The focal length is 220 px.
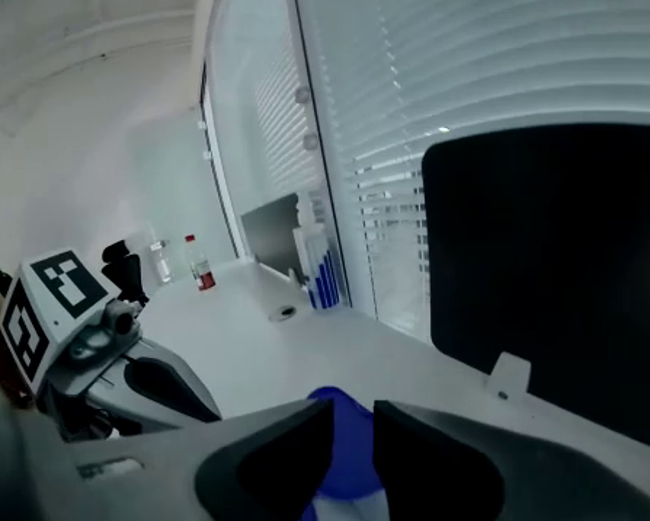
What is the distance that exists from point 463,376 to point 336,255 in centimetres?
30.4

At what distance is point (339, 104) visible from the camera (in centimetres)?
31.5

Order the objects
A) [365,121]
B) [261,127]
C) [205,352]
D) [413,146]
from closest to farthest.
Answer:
[413,146] < [365,121] < [205,352] < [261,127]

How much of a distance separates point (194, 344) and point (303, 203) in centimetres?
37.5

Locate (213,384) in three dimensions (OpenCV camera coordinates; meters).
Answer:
(-0.178, 0.185, 0.292)

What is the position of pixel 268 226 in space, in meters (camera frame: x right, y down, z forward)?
(-0.184, -0.112, 0.716)

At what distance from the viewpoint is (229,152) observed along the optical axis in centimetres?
103.1

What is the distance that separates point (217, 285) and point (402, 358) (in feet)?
2.61

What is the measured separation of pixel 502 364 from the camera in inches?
6.11

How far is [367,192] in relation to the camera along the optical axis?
0.34m

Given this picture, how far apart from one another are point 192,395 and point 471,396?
0.27 metres

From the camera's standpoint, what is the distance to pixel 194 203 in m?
1.99

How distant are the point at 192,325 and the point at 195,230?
1.82 metres

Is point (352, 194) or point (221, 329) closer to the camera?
point (352, 194)

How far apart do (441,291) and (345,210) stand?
0.24m

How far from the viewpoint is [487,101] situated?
144mm

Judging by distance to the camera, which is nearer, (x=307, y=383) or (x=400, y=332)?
(x=307, y=383)

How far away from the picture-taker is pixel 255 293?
0.66m

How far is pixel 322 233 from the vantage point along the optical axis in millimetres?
411

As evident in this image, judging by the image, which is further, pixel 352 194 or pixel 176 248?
pixel 176 248

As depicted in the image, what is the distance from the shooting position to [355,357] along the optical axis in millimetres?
292

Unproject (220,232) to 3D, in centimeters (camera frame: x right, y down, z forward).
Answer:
(-102.9, -29.1, 211.0)

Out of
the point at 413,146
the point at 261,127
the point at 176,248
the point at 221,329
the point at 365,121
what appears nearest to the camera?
the point at 413,146
